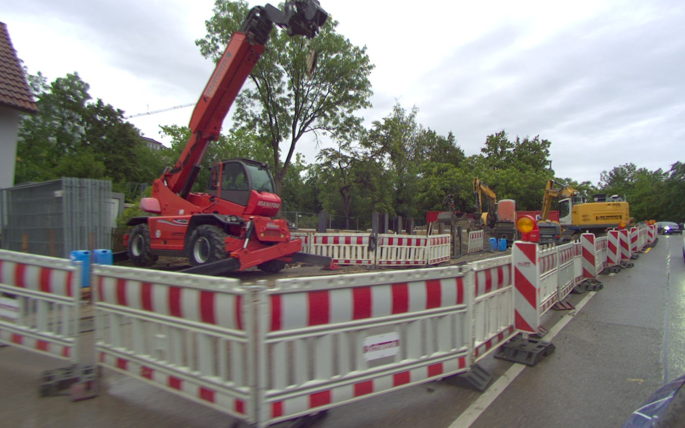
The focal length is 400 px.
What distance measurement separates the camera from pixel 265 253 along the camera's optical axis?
943cm

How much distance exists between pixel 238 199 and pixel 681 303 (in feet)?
32.2

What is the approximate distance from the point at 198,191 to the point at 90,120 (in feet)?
125

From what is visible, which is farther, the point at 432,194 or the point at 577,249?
the point at 432,194

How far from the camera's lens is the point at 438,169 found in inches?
1994

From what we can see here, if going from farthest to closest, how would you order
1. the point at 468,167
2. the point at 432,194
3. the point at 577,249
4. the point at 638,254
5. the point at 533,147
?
the point at 533,147, the point at 468,167, the point at 432,194, the point at 638,254, the point at 577,249

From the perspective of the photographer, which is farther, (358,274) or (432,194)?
(432,194)

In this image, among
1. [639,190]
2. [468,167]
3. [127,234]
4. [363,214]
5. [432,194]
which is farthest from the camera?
[639,190]

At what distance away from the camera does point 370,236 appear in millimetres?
12668

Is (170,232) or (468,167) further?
(468,167)

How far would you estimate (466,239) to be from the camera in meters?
21.1

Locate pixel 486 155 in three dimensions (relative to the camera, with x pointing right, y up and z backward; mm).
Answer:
(18200, 7164, -51052)

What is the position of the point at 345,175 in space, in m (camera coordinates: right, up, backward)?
(0.19, 3.17, -33.76)

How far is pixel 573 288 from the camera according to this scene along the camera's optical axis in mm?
8379

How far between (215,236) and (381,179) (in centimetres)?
2574

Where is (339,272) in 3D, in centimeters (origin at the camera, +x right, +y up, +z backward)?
(-8, -156, -1093)

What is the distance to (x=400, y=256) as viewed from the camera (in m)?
13.1

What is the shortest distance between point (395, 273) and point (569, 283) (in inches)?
199

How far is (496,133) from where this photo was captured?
175ft

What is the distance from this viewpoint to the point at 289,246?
10087 mm

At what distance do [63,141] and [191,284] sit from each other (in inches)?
1596

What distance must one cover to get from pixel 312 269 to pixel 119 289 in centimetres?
541

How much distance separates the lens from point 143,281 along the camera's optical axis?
7.63 m
